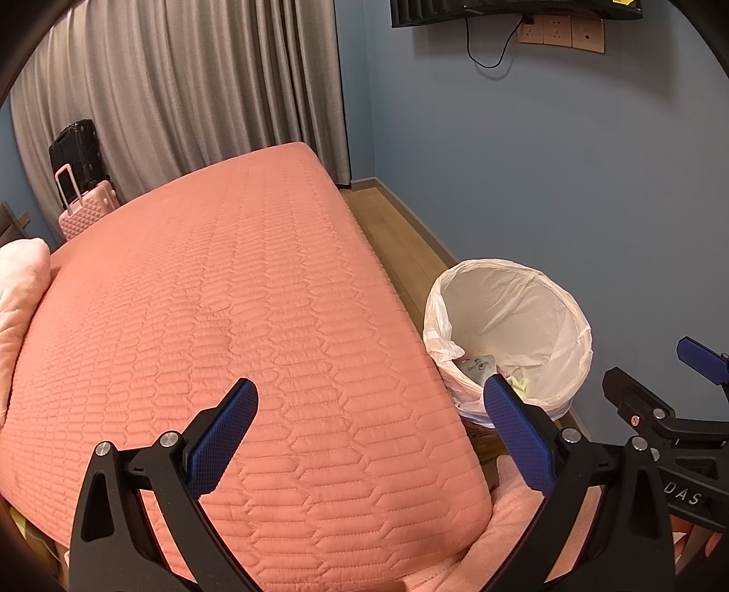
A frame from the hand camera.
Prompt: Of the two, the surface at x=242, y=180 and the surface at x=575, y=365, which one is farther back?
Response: surface at x=242, y=180

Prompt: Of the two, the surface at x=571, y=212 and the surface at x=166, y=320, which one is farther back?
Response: surface at x=571, y=212

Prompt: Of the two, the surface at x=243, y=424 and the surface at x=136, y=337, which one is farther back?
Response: surface at x=136, y=337

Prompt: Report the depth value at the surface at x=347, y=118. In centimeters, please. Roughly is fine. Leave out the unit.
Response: 153

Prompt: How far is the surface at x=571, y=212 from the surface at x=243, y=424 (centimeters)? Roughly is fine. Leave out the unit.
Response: 79

